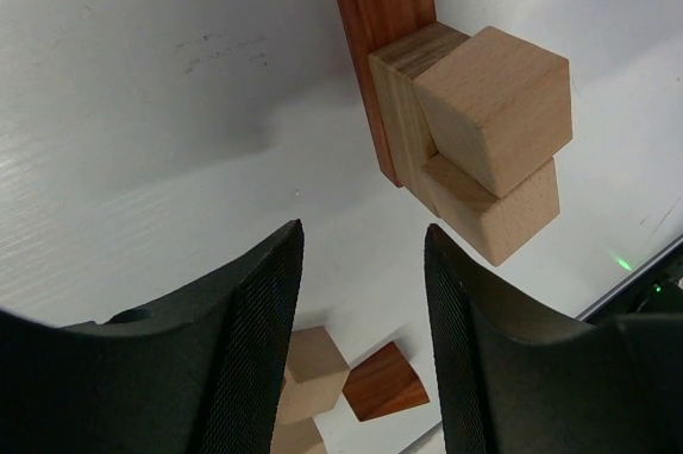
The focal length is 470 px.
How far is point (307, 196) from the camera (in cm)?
19.3
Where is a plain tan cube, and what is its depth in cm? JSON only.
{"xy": [495, 100], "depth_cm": 11.5}
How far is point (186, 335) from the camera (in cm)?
6.2
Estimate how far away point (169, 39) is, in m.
0.13
